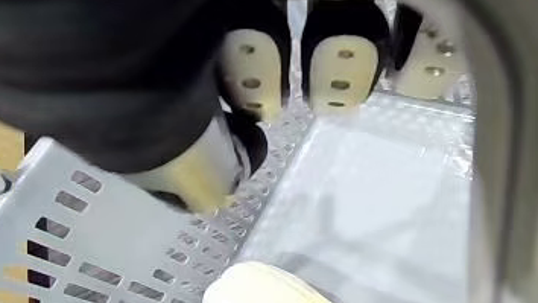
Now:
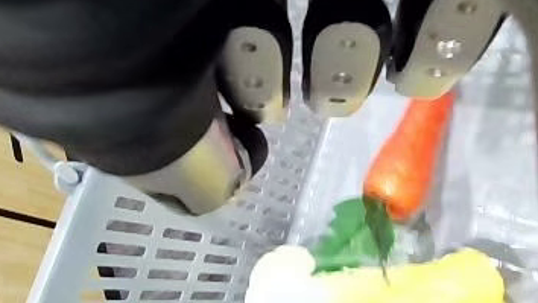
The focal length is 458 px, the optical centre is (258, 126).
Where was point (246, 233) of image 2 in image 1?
[161, 290]
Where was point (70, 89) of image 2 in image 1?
on the gripper
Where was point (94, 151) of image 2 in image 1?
on the gripper
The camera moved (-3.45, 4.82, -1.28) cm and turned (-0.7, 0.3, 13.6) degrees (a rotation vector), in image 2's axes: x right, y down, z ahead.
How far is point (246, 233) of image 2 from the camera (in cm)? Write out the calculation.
In image 1: (161, 290)
Lens distortion: small
Without the rotation = (161, 290) rotated by (0.7, -0.3, -13.6) degrees = (199, 302)
Parallax in y = 302 - 233 = 69 px
Pixels from centre = 302 - 126 = 176 px
Depth = (focal length * move down - pixels from centre * move ahead) / parallax = (458 * 4.82 - 176 * (-1.28)) / 69 = (2207.56 - (-225.28)) / 69 = 2432.84 / 69 = 35.3 cm
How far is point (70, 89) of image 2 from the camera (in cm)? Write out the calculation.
In image 1: it moves with the camera, so can't triangulate
Depth by eye ~ 6.2 cm
